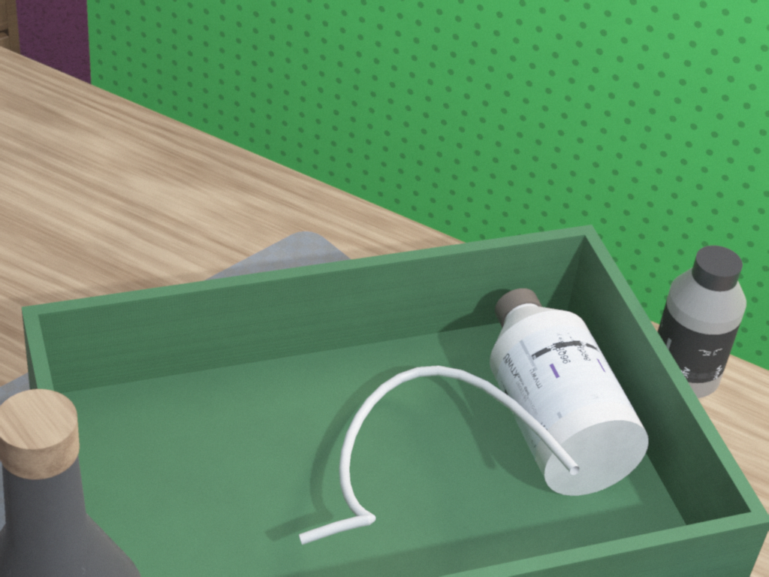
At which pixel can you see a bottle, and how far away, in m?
(565, 394), 0.928 m

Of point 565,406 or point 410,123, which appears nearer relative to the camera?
point 565,406

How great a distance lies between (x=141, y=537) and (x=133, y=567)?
251 millimetres

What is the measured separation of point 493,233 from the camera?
144.3cm

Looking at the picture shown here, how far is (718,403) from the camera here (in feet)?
3.377

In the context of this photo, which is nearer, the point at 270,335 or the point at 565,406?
the point at 565,406

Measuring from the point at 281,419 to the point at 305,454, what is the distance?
3.2 centimetres

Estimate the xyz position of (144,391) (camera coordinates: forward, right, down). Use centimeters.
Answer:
(98.8, -15.5, 6.7)

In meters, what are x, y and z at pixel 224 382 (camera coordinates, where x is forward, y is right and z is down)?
(1.000, -0.105, 0.061)

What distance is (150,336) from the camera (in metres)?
0.970

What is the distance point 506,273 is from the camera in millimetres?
1031

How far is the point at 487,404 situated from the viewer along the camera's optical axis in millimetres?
1006

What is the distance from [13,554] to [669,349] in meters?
0.531

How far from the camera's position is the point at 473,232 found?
1456 mm

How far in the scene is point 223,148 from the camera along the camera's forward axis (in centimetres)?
118.5

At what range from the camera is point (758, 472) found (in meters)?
0.987

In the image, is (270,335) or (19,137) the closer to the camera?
(270,335)

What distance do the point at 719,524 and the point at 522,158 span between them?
0.579 m
